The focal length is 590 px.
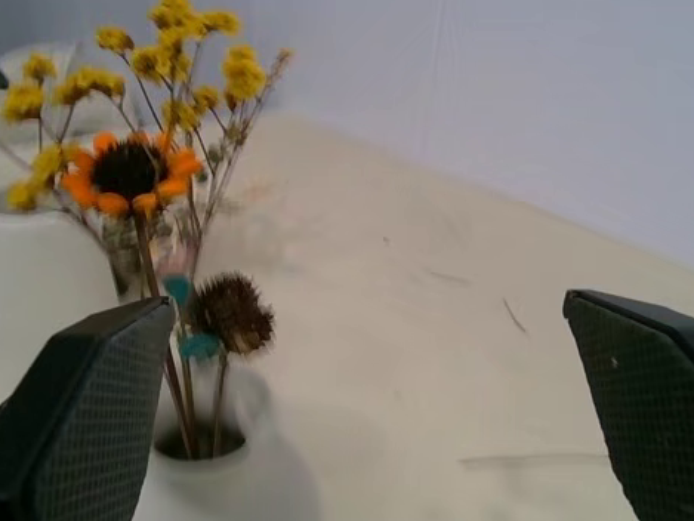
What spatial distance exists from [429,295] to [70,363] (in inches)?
17.50

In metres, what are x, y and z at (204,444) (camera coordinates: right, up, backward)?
(-0.048, -0.063, -0.195)

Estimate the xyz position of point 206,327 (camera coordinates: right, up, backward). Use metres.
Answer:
(-0.045, -0.021, -0.184)

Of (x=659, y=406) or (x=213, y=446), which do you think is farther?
(x=213, y=446)

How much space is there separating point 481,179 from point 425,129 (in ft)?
0.353

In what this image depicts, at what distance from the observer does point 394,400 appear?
0.374 metres

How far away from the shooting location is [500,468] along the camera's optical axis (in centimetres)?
33.2

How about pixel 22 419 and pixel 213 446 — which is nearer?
pixel 22 419

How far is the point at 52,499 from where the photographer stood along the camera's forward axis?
0.193 feet

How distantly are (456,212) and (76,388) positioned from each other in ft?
2.091

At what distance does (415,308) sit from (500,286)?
9.6 cm

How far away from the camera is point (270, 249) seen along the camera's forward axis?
0.547 meters

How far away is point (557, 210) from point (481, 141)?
0.425ft

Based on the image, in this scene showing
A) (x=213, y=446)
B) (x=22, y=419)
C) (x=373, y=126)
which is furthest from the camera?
(x=373, y=126)

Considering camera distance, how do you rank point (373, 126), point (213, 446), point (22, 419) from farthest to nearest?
point (373, 126)
point (213, 446)
point (22, 419)

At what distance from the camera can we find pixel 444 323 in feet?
1.522

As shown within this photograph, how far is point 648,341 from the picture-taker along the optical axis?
0.080m

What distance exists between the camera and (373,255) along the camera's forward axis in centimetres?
55.9

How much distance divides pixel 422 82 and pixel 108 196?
26.26 inches

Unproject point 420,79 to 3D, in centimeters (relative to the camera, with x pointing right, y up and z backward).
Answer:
(9.8, 24.0, -78.0)

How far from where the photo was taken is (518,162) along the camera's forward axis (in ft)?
2.343

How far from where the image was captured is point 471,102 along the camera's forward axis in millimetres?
738
